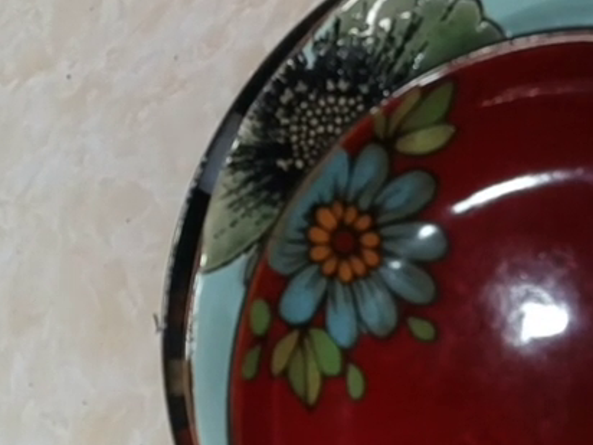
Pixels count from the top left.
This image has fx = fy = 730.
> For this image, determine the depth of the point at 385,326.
17.3 centimetres
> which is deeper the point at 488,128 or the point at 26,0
the point at 26,0
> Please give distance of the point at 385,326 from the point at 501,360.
3.0 centimetres
